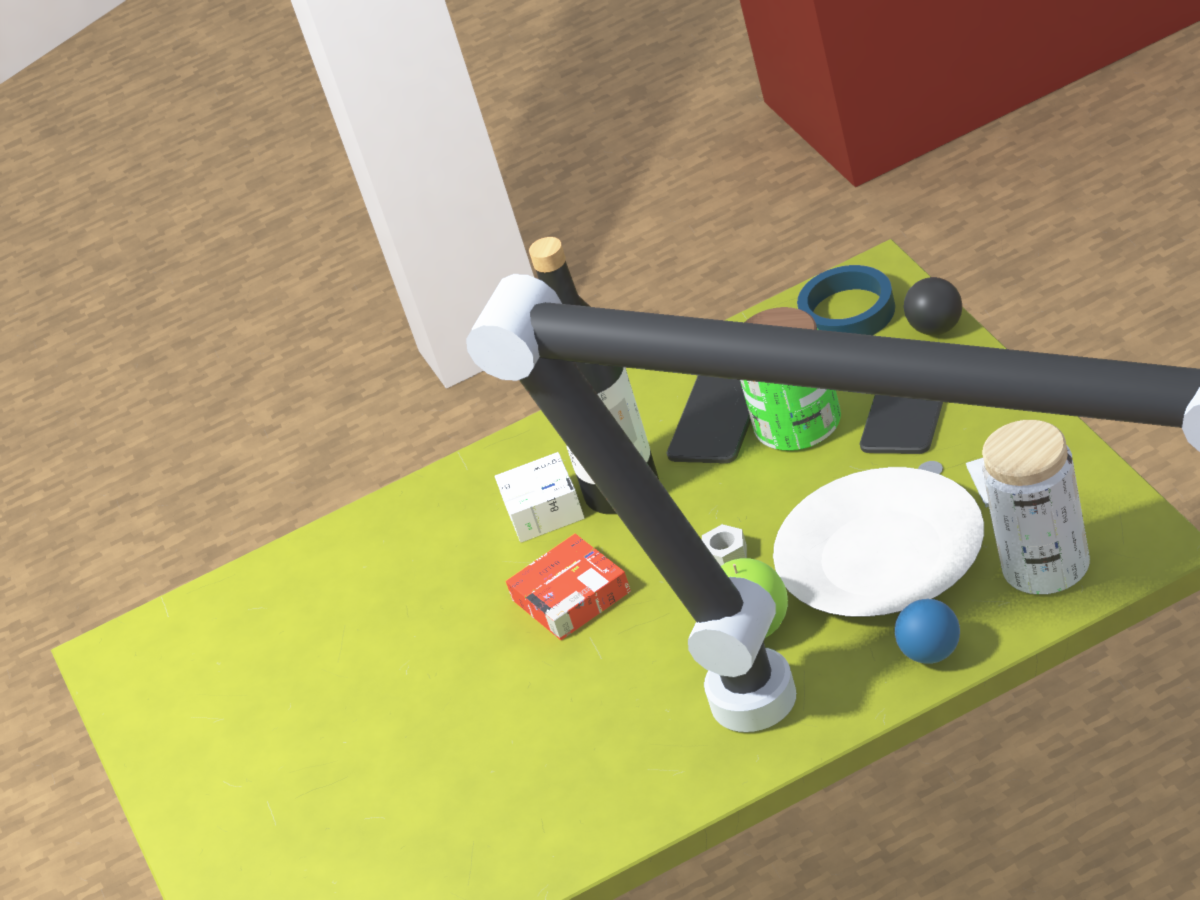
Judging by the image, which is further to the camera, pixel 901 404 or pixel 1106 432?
pixel 1106 432

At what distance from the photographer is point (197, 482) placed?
4.023 m

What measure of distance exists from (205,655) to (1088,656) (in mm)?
1184

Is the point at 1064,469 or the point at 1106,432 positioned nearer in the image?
the point at 1064,469

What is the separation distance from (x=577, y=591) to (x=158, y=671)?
425mm

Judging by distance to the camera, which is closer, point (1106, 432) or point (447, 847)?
point (447, 847)

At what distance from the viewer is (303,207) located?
4.493m

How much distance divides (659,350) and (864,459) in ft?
1.764

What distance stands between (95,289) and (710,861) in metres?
1.698

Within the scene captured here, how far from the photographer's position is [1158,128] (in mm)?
4106

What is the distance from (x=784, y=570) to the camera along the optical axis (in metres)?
2.546

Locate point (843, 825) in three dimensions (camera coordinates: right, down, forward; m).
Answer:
(0.285, 0.439, 3.247)

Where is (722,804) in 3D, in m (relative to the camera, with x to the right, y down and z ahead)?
(0.105, 0.304, 2.376)

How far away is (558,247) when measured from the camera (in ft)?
8.265

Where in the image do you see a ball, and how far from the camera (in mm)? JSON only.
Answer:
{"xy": [933, 306], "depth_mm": 2734}

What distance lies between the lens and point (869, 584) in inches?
99.50

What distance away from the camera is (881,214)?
13.485ft

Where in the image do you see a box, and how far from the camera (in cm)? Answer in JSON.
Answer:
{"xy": [539, 497], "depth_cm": 267.3}

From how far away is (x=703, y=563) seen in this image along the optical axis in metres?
2.343
